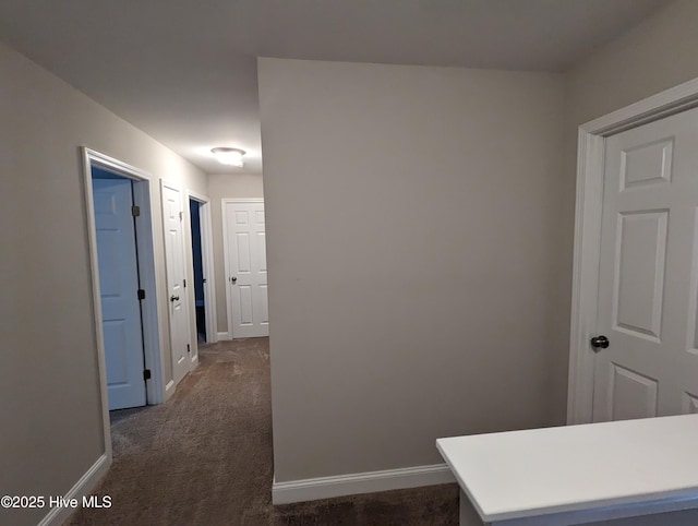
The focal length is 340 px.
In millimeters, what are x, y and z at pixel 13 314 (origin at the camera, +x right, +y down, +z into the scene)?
(-1500, 232, 1541)

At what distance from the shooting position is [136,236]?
291 cm

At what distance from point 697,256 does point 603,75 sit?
984 millimetres

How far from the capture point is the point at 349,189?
1.86 metres

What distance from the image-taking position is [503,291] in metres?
2.03

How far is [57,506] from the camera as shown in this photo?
5.79ft

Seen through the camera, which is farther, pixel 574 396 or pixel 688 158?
pixel 574 396

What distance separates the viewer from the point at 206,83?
199cm

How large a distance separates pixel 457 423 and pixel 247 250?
3777 millimetres

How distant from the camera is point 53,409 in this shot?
1.77 m

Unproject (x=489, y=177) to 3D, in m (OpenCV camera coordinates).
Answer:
(0.80, -0.49, 1.97)

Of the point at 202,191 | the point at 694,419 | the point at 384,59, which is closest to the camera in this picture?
the point at 694,419

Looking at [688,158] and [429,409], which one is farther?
[429,409]

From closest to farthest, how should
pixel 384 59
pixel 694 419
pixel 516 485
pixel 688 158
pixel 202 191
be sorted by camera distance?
pixel 516 485
pixel 694 419
pixel 688 158
pixel 384 59
pixel 202 191

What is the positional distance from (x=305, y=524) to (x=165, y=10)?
2422 millimetres

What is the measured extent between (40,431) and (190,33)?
2002mm

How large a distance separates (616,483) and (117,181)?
3461 mm

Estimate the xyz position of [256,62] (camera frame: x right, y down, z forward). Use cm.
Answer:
(-47, -103, 177)

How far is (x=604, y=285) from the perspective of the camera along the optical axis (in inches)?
71.1

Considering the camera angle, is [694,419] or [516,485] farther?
[694,419]

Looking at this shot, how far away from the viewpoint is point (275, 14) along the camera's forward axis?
55.2 inches

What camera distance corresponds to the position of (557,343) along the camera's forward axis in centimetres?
206

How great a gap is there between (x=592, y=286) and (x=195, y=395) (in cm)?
330
